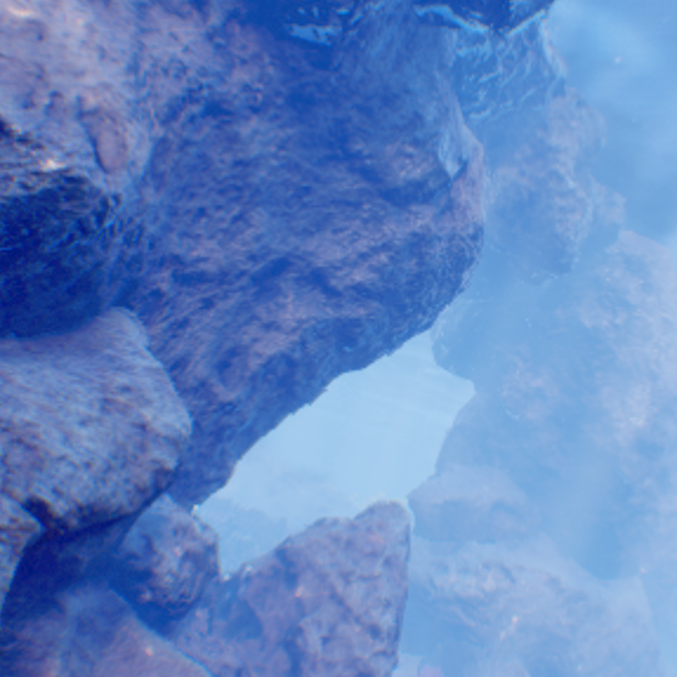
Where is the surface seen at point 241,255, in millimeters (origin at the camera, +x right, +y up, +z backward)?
(-971, 908, -8466)

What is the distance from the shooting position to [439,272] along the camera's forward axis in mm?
10200

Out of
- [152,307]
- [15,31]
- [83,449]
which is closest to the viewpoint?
[83,449]

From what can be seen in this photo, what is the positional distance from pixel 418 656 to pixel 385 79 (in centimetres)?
1545

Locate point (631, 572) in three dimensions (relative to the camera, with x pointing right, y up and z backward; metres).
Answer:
(8.66, -6.87, -21.21)

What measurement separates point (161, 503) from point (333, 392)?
64949mm

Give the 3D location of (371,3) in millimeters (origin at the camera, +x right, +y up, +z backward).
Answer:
(377, 3394, -7596)

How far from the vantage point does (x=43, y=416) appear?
16.7ft

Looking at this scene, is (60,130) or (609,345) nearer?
(60,130)

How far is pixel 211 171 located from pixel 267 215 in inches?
37.8

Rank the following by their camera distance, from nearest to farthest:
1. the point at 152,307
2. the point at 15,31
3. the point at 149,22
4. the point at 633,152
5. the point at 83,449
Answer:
the point at 83,449 → the point at 15,31 → the point at 149,22 → the point at 152,307 → the point at 633,152

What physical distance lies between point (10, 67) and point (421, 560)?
1592 centimetres

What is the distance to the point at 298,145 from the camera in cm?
863

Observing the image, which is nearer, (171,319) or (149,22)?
(149,22)

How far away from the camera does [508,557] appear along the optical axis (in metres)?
18.3

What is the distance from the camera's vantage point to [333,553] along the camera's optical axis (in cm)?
1040

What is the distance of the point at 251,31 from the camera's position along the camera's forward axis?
792 centimetres

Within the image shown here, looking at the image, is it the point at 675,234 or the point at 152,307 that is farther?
the point at 675,234

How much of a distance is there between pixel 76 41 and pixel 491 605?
15.5 metres

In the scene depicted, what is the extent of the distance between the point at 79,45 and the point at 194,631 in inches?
257

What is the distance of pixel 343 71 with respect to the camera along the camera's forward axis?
27.5 feet

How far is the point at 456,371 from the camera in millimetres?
23343

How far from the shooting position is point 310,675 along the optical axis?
31.3 feet
